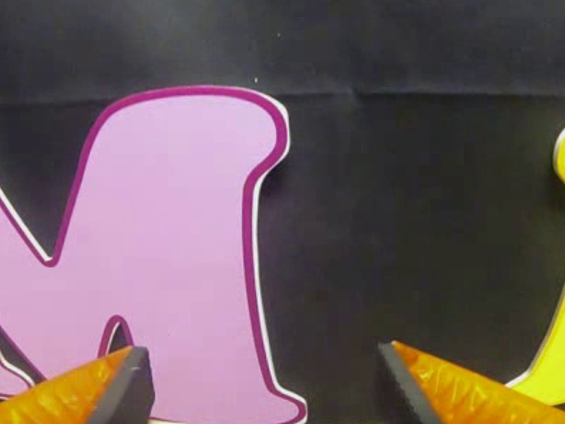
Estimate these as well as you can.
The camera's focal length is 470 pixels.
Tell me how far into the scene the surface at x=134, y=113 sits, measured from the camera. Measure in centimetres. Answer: I'd estimate 25.3 centimetres.
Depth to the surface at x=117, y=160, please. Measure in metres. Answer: Approximately 0.261 metres.
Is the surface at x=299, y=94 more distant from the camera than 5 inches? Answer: yes
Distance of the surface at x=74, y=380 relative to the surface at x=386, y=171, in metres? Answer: Straight line: 0.201 metres.
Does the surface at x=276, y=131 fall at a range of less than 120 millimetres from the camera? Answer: no
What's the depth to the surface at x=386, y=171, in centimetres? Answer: Around 25.5 centimetres.
